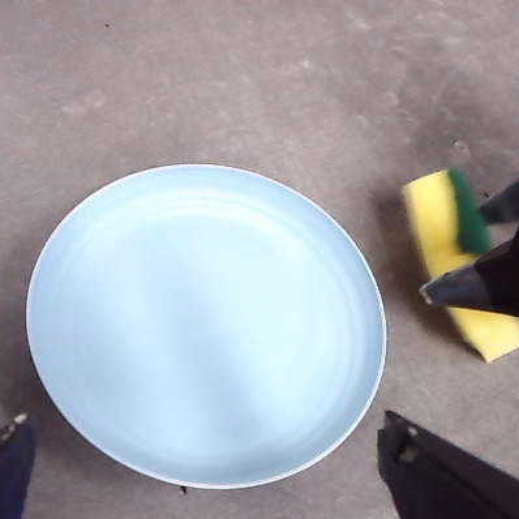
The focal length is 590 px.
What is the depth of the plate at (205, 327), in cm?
32.9
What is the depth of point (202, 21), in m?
0.480
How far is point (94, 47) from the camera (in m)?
0.451
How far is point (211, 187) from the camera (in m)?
0.381
